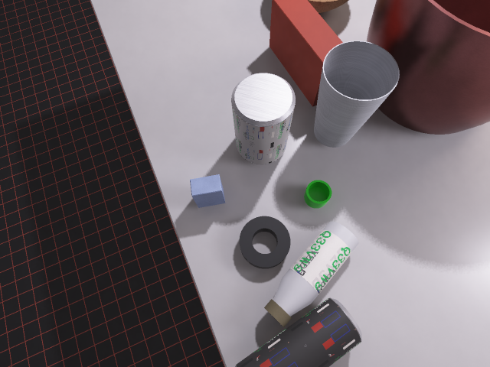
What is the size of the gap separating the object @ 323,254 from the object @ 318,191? roughly 1.0 inches
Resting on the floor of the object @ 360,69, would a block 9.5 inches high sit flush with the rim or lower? no
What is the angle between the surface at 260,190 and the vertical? roughly 90 deg
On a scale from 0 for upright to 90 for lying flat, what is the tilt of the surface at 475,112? roughly 7 deg
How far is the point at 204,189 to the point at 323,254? roughly 6.2 inches
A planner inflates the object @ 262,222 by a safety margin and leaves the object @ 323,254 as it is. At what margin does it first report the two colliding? roughly 0.5 inches
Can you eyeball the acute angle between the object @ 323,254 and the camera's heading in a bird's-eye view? roughly 47 deg
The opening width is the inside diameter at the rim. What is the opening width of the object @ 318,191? roughly 1.1 inches
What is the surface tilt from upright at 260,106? roughly 90 deg
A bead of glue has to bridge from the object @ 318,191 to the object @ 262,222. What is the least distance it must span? roughly 1.8 inches
